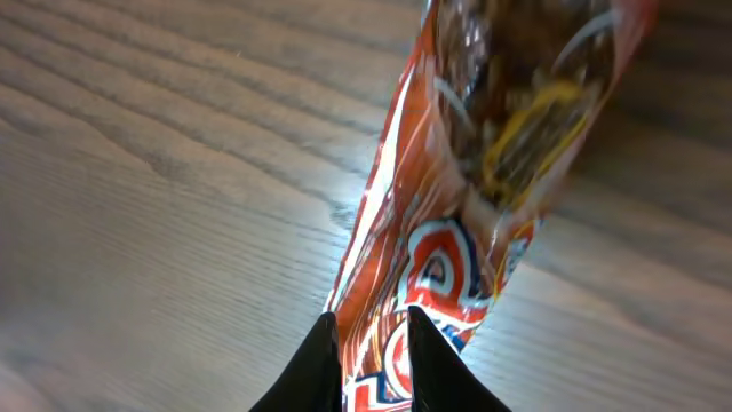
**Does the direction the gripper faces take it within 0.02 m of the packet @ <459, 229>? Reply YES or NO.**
NO

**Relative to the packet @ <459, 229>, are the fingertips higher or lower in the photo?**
lower

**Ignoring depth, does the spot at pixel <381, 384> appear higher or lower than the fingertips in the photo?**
lower

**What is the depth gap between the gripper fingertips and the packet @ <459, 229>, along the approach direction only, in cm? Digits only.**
1.0

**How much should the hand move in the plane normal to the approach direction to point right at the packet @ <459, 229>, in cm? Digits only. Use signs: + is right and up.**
[2.4, 2.7]

